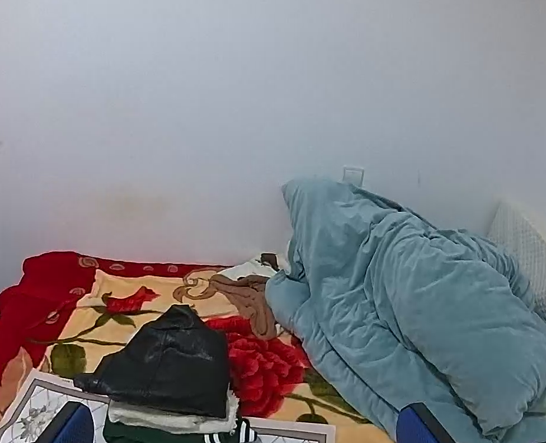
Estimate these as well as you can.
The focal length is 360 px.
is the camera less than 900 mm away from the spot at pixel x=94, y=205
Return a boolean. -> False
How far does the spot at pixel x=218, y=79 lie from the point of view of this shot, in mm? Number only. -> 1278
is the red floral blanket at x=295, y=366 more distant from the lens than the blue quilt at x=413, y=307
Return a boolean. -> True
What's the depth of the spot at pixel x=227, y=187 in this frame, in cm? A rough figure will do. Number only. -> 146
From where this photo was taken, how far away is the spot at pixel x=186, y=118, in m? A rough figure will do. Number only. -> 1.33
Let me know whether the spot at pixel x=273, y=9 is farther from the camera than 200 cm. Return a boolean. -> False
